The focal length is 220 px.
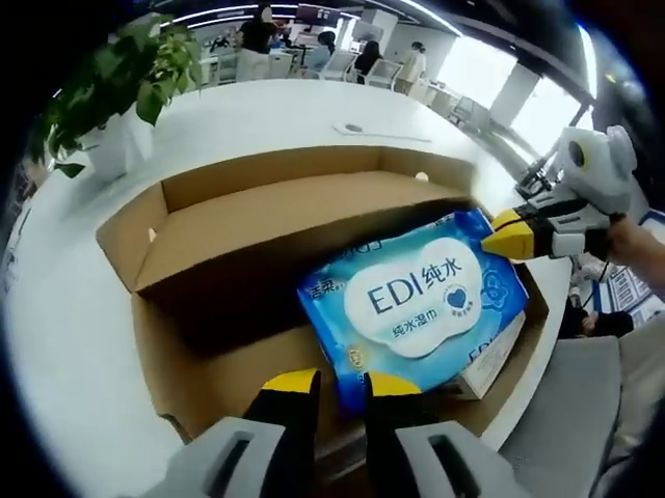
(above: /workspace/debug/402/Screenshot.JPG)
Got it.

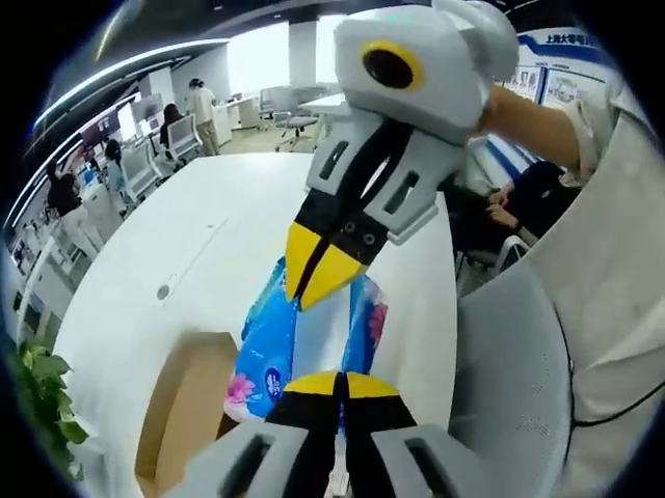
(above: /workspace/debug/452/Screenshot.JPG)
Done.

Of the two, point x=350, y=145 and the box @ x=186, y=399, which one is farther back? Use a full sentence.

Between point x=350, y=145 and the box @ x=186, y=399, the object deeper in the scene is the box @ x=186, y=399.

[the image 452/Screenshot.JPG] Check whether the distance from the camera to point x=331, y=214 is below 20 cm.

yes

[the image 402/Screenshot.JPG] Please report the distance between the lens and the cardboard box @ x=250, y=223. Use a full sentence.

The depth of the cardboard box @ x=250, y=223 is 12.9 cm.

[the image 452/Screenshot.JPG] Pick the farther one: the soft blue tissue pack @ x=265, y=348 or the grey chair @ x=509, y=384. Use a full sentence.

Of the soft blue tissue pack @ x=265, y=348 and the grey chair @ x=509, y=384, the one sitting further away is the grey chair.

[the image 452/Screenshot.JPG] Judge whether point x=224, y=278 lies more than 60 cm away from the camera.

no

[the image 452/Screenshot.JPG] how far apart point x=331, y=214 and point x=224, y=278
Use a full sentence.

Between point x=331, y=214 and point x=224, y=278, the distance is 36.9 cm.

